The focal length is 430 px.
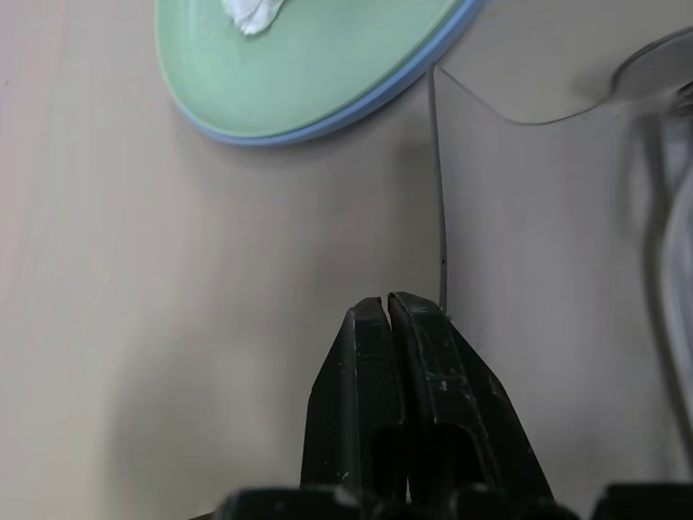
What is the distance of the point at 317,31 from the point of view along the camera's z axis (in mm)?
179

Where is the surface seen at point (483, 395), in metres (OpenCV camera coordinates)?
(0.021, 0.021, 0.065)

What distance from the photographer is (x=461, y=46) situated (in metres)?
0.152

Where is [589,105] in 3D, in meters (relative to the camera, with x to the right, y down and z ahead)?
(0.073, -0.047, 0.127)

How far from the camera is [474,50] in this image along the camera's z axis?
150 millimetres

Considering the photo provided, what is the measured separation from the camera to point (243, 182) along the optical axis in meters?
0.207

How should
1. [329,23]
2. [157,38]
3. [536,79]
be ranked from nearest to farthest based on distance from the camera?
[536,79]
[329,23]
[157,38]

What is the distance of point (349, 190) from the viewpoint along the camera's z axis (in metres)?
0.172

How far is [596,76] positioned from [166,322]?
216mm

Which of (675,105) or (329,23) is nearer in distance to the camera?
(675,105)

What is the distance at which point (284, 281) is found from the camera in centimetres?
18.6

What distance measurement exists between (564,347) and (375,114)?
10.8cm

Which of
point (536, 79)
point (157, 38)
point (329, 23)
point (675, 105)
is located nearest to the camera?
point (675, 105)

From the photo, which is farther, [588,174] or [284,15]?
[284,15]

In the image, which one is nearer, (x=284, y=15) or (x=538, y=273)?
(x=538, y=273)

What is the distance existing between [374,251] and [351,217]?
0.018 meters

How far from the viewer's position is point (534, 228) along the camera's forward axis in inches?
5.29

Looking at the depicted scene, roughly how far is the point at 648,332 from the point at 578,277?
0.075ft

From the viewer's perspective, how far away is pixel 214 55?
211 mm

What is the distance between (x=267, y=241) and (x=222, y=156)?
0.058m

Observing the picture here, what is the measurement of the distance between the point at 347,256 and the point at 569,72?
98mm

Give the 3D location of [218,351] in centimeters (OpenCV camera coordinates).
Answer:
(-6.1, 4.2, 20.2)

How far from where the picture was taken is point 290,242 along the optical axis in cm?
18.6
